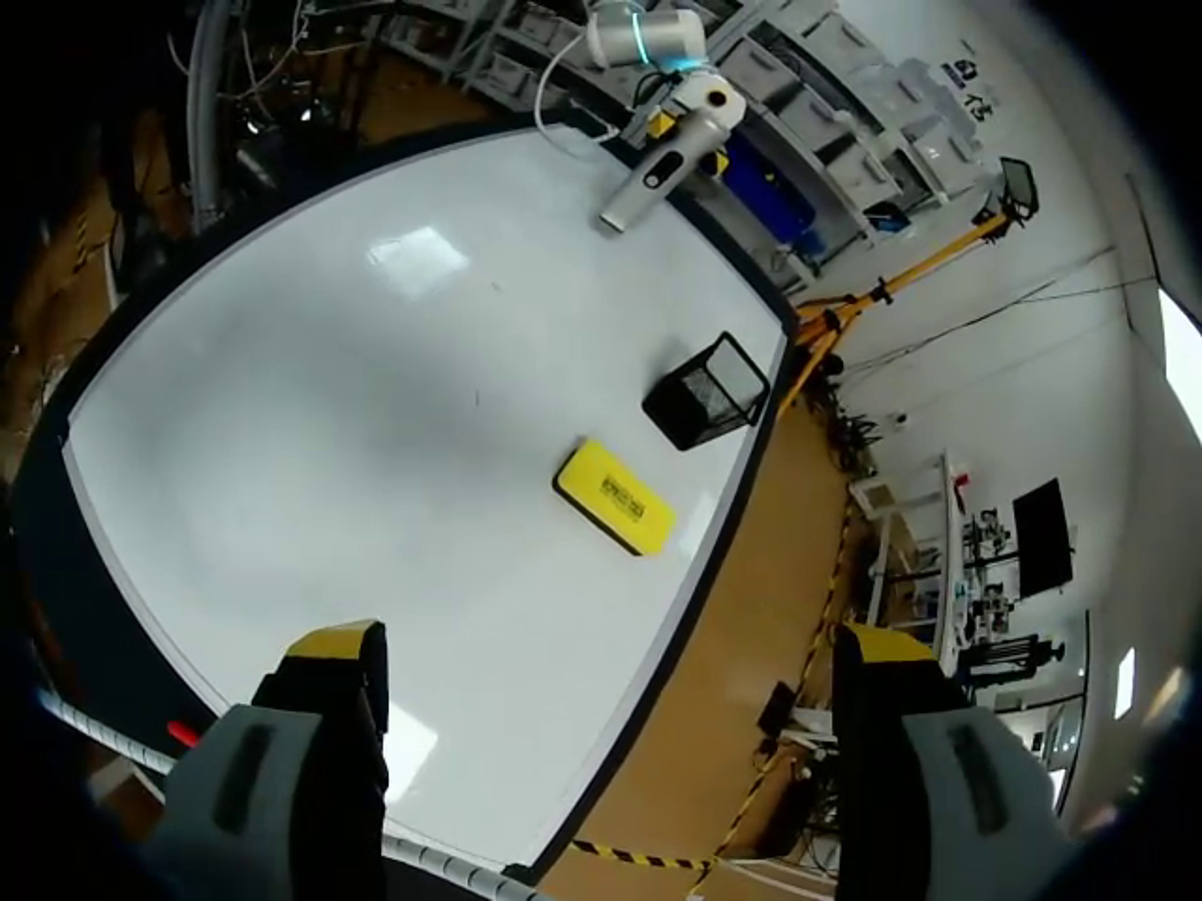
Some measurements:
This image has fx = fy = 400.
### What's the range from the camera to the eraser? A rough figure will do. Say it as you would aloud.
Thirty-four centimetres

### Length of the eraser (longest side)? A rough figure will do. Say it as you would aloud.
Twelve centimetres

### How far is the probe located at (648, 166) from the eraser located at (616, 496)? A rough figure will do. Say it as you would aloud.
Thirty-five centimetres

